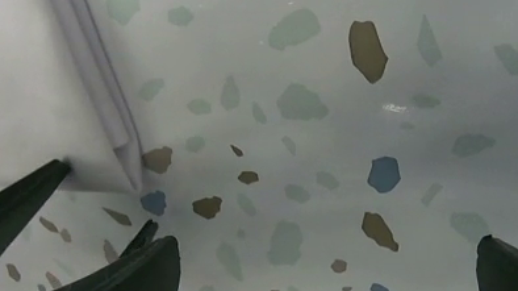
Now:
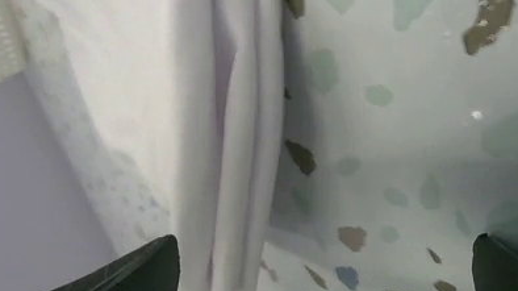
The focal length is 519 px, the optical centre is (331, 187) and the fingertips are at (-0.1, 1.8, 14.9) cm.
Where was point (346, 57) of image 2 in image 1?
out of view
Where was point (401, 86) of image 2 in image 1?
[200, 3]
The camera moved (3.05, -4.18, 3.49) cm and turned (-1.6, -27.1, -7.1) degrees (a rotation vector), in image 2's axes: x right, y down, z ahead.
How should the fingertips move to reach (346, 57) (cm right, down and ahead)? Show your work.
Same point in image 1: out of view, so can't triangulate
Depth ≈ 16.1 cm
Right of the camera = (x − centre x) × depth ÷ focal length = (346 − 331) × 16.1 ÷ 519 = 0.5 cm
Down from the camera = (y − centre y) × depth ÷ focal length = (57 − 187) × 16.1 ÷ 519 = -4.0 cm
Offset = (right, down, depth) − fingertips = (0.5, -4.0, 16.1) − (-0.1, 1.8, 14.9) = (0.6, -5.8, 1.2) cm
Would closing now pinch that exact spot? no
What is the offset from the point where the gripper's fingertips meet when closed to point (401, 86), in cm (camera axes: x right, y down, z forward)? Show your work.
Same point in image 1: (200, 3)
Lens distortion: small
Corrected for the turn = (200, 3) rotated by (1.6, 27.1, 7.1) degrees = (475, -14)
Parallax in y = -14 − 86 = -100 px
Pixels from centre = -14 − 187 = -201 px
Depth = (focal length × move down − pixels from centre × move ahead) ÷ parallax = (519 × (-4.18) − (-201) × 3.49) ÷ (-100) = (-2169.42 − (-701.49)) ÷ (-100) = -1467.93 ÷ (-100) = 14.7 cm
Right of the camera = (x − centre x) × depth ÷ focal length = (401 − 331) × 14.7 ÷ 519 = 2.0 cm
Down from the camera = (y − centre y) × depth ÷ focal length = (86 − 187) × 14.7 ÷ 519 = -2.9 cm
Offset = (right, down, depth) − fingertips = (2.0, -2.9, 14.7) − (-0.1, 1.8, 14.9) = (2.1, -4.7, -0.2) cm
Would closing now pinch that exact spot? no
